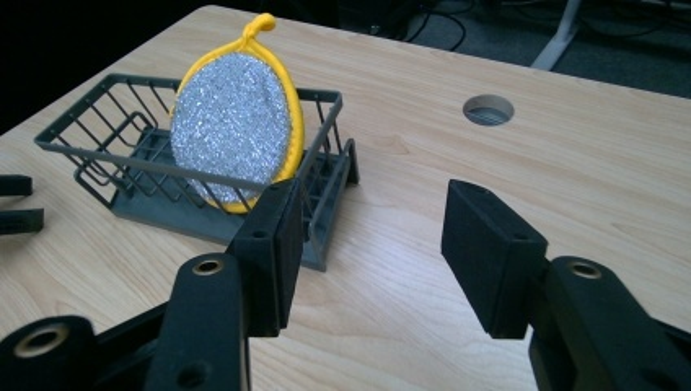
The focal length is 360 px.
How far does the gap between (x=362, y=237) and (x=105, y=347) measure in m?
0.240

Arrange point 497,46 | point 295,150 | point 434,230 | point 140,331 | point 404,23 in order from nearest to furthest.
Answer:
point 140,331 < point 295,150 < point 434,230 < point 497,46 < point 404,23

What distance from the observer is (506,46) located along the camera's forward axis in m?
1.529

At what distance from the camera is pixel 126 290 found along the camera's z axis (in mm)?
299

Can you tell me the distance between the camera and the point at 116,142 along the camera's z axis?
1.403 feet

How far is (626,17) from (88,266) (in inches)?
81.45

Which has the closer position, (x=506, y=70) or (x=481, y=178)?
(x=481, y=178)

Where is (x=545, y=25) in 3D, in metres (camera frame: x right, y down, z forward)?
(0.903, -0.767, 1.586)

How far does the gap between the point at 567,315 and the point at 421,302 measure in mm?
202

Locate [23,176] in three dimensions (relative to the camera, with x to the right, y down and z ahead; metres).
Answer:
(-0.351, -0.020, 0.384)

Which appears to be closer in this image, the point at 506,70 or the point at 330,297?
the point at 330,297

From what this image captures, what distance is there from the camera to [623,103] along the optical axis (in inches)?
13.45

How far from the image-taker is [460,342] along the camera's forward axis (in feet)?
0.767

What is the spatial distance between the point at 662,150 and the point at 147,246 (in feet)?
1.517

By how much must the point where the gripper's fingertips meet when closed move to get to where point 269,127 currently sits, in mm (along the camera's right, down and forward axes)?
(-59, -51, 124)

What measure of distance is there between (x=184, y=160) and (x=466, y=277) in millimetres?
234

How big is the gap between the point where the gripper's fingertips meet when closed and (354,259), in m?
0.176

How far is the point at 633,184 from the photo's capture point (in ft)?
0.936

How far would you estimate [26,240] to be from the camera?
0.354 metres

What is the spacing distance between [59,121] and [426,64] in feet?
1.225

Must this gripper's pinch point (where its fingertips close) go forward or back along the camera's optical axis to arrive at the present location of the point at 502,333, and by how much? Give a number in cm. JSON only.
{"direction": "back", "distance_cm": 3.3}

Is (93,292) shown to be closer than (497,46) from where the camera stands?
Yes

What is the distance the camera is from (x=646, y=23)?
148.2 cm

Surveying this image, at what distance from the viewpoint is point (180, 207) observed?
1.056 ft

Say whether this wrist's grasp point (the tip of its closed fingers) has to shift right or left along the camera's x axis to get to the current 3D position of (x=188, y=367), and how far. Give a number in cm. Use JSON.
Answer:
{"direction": "left", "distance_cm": 3.0}

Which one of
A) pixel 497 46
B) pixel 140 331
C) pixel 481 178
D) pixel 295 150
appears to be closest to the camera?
pixel 140 331

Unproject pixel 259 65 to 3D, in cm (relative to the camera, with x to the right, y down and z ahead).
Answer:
(-5.7, -8.6, 23.6)
